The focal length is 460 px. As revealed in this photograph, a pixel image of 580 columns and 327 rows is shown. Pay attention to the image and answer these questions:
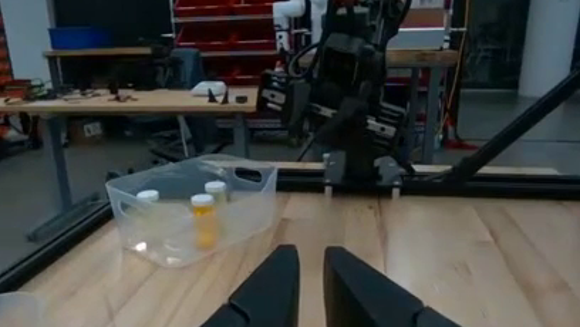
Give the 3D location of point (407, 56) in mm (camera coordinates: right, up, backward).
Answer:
(541, 494, -2183)

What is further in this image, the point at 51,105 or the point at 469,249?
the point at 51,105

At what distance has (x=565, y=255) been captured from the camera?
536mm

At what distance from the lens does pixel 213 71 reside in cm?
380.3

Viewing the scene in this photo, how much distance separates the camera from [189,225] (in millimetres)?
538

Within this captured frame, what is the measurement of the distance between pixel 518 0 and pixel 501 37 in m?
0.375

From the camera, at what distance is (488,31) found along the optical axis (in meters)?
4.890

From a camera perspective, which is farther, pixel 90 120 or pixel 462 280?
pixel 90 120

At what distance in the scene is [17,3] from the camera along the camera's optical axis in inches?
183.41

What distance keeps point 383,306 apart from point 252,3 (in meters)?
4.095

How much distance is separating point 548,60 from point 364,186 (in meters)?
4.870

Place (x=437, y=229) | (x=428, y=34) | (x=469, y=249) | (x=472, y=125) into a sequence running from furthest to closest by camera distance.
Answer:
(x=472, y=125), (x=428, y=34), (x=437, y=229), (x=469, y=249)

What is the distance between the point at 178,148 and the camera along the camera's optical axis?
11.344ft

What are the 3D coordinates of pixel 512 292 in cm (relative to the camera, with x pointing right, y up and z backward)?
(22.4, -13.0, -46.1)

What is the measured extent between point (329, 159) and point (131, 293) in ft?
1.428

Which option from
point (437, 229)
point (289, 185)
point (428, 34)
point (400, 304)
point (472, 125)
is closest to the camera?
point (400, 304)

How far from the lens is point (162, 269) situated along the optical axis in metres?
0.513

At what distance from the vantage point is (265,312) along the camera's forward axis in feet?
0.231

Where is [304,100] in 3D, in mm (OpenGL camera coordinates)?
(17, 74, -550)

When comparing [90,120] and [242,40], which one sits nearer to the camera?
[242,40]

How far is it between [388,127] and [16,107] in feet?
8.040

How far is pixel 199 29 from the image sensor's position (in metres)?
3.905

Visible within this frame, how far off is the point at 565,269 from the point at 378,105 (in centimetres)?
27.4
